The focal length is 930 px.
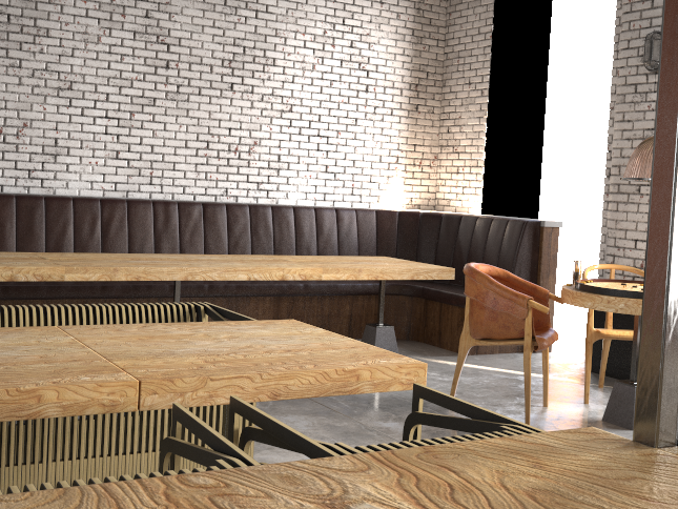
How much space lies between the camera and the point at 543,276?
8.01m

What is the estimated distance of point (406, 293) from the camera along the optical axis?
8.34 m

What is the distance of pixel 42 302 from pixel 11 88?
74.1 inches

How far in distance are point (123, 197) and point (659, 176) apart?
23.7 feet

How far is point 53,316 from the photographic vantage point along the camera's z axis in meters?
4.26

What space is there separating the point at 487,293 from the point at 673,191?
4.46 m

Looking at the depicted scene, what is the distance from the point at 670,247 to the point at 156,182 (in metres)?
7.41

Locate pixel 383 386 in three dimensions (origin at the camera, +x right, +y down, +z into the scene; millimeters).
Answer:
(146, 435, 3087)

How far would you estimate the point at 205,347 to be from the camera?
10.7 feet

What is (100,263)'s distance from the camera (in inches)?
238

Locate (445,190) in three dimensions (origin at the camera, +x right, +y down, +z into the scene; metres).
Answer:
(1.10, -0.66, 9.60)

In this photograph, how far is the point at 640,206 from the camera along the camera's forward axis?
22.7ft

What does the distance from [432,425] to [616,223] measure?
15.5 ft

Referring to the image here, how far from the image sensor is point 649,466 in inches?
42.0

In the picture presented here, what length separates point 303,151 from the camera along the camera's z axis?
29.3 feet

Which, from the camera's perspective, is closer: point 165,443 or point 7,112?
point 165,443

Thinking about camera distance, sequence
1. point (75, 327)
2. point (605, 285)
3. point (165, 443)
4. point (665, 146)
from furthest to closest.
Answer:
point (605, 285), point (75, 327), point (165, 443), point (665, 146)

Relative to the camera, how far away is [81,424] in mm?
3801

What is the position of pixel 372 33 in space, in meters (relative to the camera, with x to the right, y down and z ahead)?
(0.33, -2.20, 9.20)

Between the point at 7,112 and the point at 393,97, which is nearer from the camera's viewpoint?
the point at 7,112

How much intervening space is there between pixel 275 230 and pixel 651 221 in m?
7.21

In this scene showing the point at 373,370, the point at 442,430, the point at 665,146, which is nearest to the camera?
the point at 665,146
